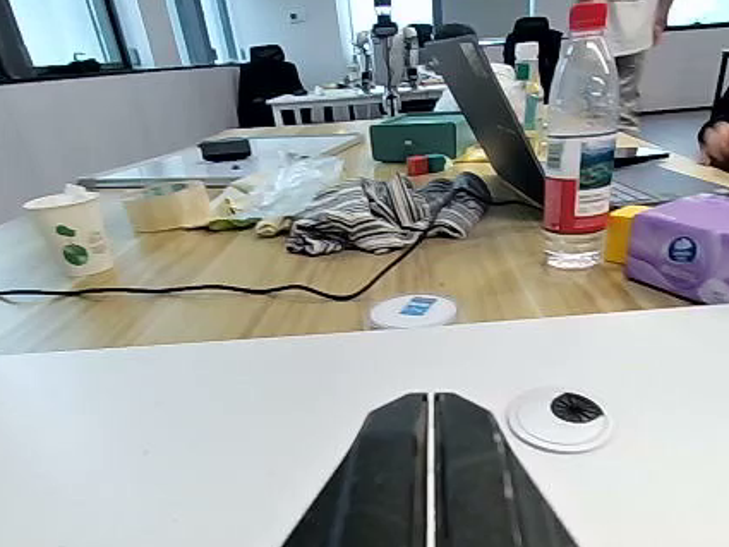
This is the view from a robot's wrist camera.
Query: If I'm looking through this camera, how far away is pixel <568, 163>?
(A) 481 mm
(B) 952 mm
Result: A
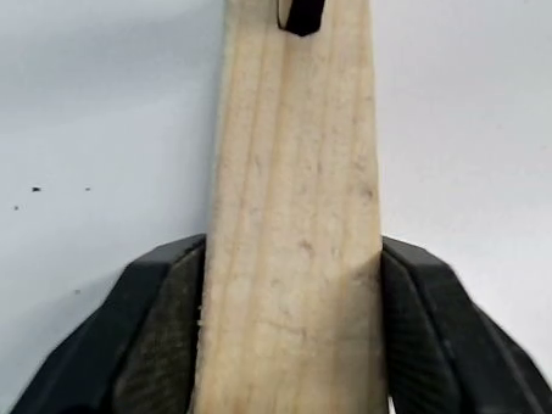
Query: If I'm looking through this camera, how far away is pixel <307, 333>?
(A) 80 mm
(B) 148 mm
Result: A
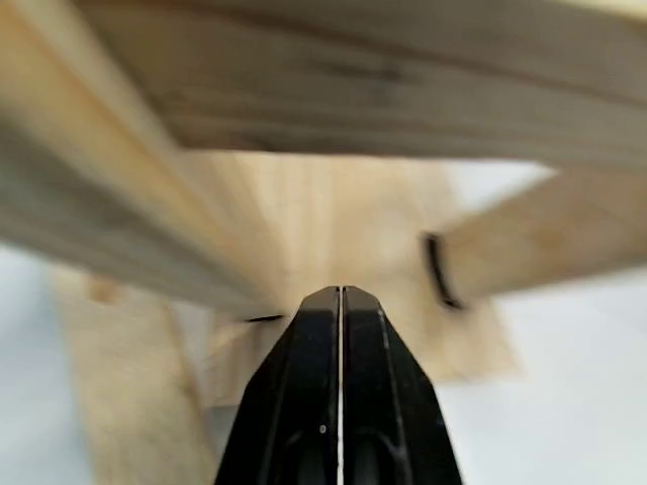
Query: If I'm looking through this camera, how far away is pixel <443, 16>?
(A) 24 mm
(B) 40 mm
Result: B
